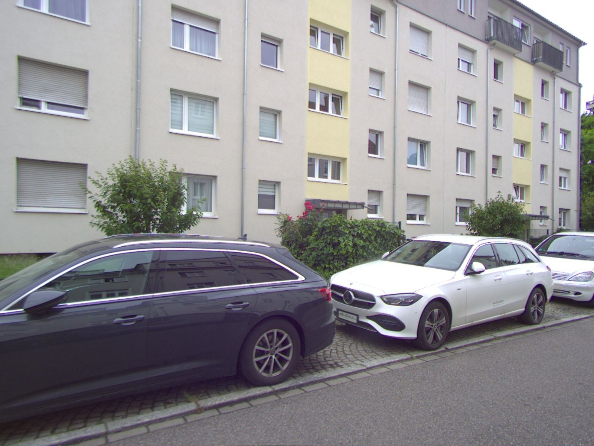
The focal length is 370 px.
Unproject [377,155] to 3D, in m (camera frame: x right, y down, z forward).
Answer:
(3.74, -3.07, 17.49)

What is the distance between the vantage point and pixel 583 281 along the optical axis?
826 centimetres

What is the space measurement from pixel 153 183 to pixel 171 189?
76 centimetres

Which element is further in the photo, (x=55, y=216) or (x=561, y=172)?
(x=561, y=172)

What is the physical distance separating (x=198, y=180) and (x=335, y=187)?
19.9 ft

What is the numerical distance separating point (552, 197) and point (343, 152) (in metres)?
19.5

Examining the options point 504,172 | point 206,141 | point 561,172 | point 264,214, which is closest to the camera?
point 206,141

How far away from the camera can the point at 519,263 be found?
6.59 m

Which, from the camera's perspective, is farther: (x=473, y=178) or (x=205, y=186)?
(x=473, y=178)

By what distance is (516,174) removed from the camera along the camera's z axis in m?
24.5

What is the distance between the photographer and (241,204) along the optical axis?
1361 centimetres

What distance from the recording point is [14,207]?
391 inches

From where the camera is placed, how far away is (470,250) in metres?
5.75

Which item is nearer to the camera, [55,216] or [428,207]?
[55,216]

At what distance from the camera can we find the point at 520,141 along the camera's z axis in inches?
1002

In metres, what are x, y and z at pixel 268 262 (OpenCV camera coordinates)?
(-0.31, 0.42, 4.00)

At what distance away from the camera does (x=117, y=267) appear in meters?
4.30

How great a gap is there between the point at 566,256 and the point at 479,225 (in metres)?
9.07

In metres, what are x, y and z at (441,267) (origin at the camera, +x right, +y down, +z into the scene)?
(2.12, 0.63, 5.53)

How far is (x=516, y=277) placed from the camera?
629 cm

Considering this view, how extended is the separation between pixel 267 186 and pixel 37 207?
783cm

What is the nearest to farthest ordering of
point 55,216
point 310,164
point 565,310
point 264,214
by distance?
point 565,310 < point 55,216 < point 264,214 < point 310,164

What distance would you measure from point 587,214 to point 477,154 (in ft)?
32.8
